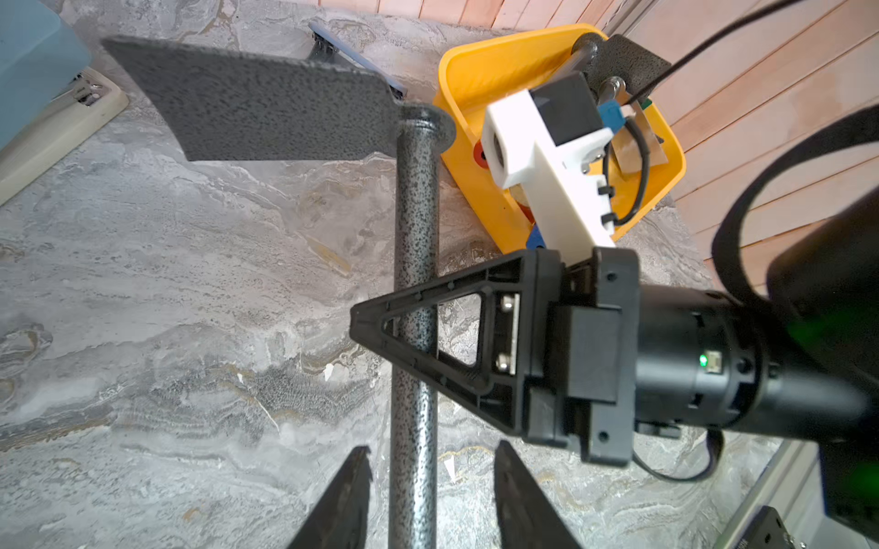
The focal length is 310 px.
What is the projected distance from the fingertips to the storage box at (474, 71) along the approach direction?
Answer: About 34.5 cm
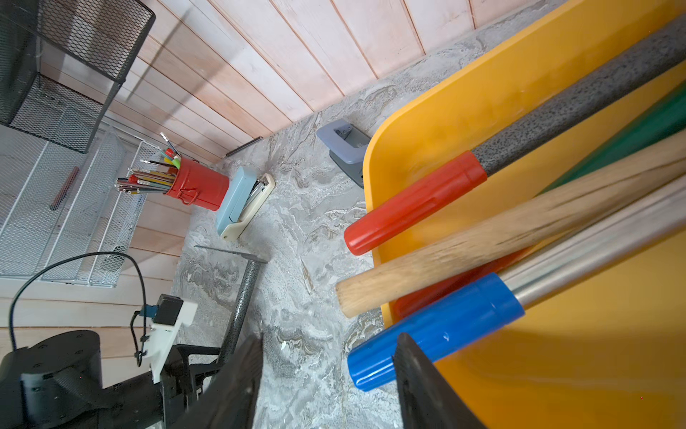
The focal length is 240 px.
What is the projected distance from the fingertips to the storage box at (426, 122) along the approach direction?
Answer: About 19.2 cm
